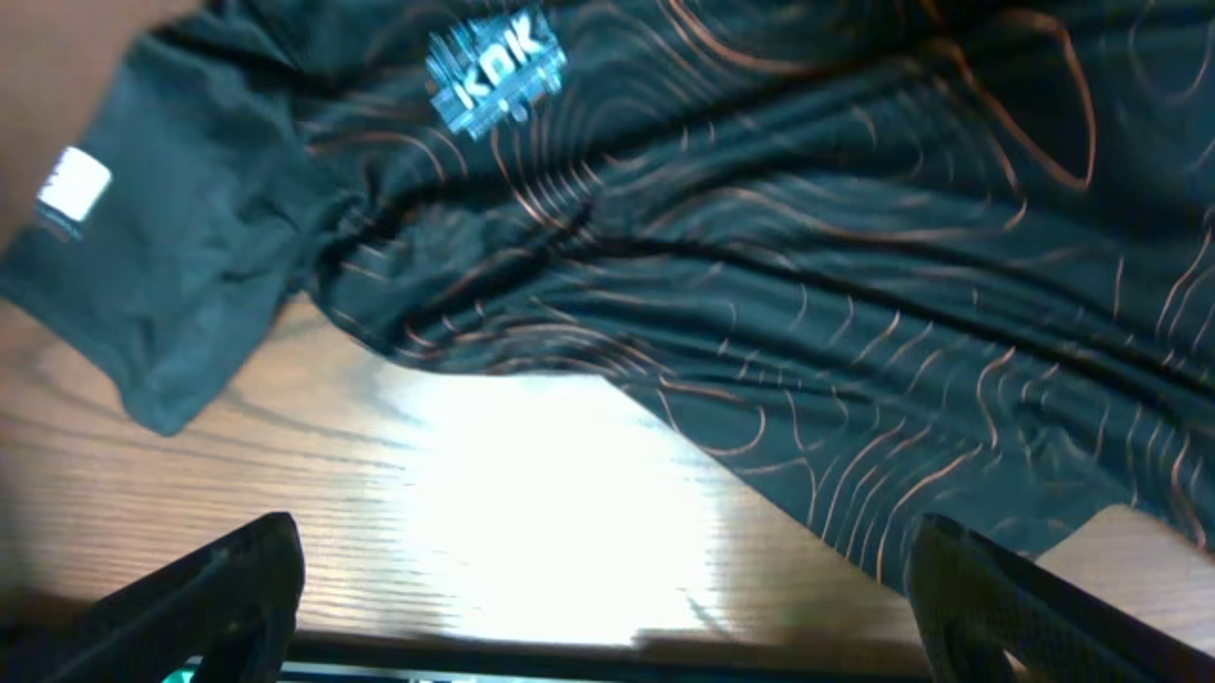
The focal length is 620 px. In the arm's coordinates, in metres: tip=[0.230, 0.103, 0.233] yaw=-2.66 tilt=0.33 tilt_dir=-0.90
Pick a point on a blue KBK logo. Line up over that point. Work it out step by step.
Blue KBK logo: pixel (496, 63)
Going straight down, the gripper lands at: (631, 355)
Gap right in the picture ≈ -0.068 m
Gap up in the picture ≈ 0.147 m
Picture right, in the arm's axes = (cos(yaw), sin(yaw)) = (cos(-2.66), sin(-2.66)) = (-0.886, -0.463)
Picture up, in the arm's axes = (-sin(yaw), cos(yaw)) = (0.463, -0.886)
Move = gap right · picture right + gap up · picture up = -0.068 · (-0.886, -0.463) + 0.147 · (0.463, -0.886) = (0.128, -0.099) m
New position = tip + move = (0.230, 0.103) + (0.128, -0.099) = (0.358, 0.004) m
Distance to move = √(0.128² + (-0.099)²) = 0.162 m
Lined up to begin with (within 0.02 m)? 0.162 ≥ 0.02, so no
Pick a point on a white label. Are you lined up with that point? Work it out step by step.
White label: pixel (78, 181)
Going straight down, the gripper lands at: (631, 355)
Gap right in the picture ≈ -0.313 m
Gap up in the picture ≈ 0.094 m
Picture right, in the arm's axes = (cos(yaw), sin(yaw)) = (cos(-2.66), sin(-2.66)) = (-0.886, -0.463)
Picture up, in the arm's axes = (-sin(yaw), cos(yaw)) = (0.463, -0.886)
Move = gap right · picture right + gap up · picture up = -0.313 · (-0.886, -0.463) + 0.094 · (0.463, -0.886) = (0.321, 0.062) m
New position = tip + move = (0.230, 0.103) + (0.321, 0.062) = (0.551, 0.165) m
Distance to move = √(0.321² + 0.062²) = 0.327 m
Lined up (within 0.02 m)? 0.327 ≥ 0.02, so no
